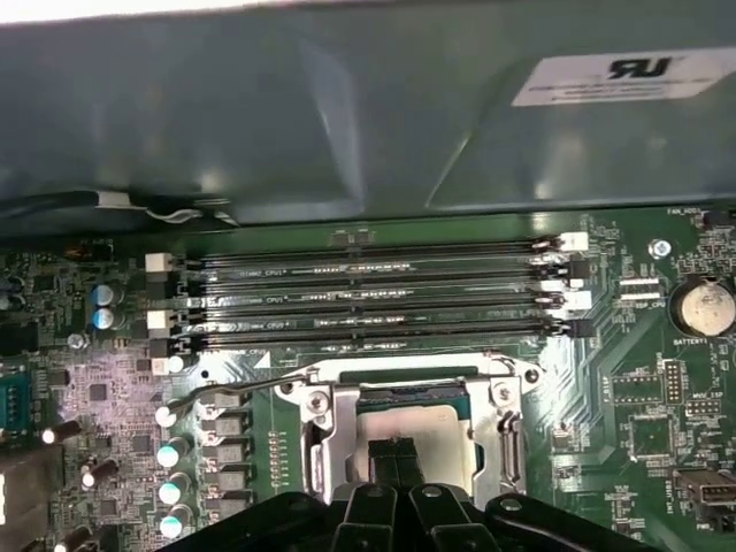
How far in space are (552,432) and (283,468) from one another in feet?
0.343

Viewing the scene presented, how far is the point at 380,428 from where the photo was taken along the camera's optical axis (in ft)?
0.547

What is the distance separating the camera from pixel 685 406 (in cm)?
17.4

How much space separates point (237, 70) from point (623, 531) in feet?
0.666

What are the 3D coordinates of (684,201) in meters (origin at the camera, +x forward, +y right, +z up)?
(0.172, 0.122, 0.030)

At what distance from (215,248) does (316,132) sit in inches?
3.99

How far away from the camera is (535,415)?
17.5cm

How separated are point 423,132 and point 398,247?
0.284ft

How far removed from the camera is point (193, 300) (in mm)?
172

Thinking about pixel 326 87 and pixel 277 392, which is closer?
pixel 326 87

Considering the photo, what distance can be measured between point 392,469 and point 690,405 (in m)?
0.125

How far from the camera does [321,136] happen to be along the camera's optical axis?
91mm

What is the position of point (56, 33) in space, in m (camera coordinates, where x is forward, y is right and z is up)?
(0.056, -0.038, 0.031)

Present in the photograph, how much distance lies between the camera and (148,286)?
0.527 ft

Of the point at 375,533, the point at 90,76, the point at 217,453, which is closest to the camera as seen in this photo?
the point at 90,76

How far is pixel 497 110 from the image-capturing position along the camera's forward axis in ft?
0.258

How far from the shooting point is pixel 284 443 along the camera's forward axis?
0.176 metres

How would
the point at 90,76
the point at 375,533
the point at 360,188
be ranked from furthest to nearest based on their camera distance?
the point at 360,188 > the point at 375,533 > the point at 90,76

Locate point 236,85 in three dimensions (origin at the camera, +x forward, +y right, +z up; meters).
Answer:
(0.070, -0.020, 0.030)

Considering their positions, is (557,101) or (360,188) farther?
(360,188)

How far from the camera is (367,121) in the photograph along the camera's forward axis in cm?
8.4

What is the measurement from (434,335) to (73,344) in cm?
14.0
